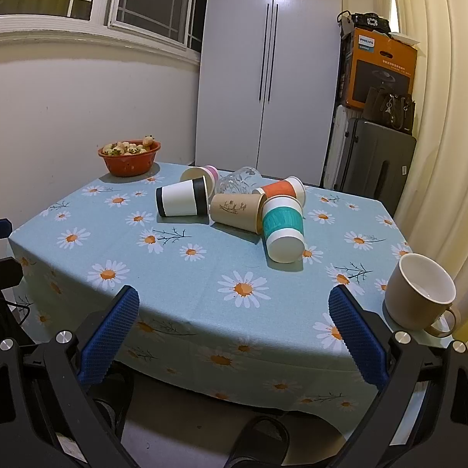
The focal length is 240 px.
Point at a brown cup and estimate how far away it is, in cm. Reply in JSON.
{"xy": [234, 209], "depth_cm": 38.5}
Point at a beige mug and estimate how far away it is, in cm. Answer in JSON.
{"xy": [411, 300], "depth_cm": 20.6}
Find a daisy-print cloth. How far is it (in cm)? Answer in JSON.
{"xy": [234, 324], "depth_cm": 24.5}
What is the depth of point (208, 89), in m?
1.563
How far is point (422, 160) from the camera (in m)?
0.896
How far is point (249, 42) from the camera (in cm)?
131.8
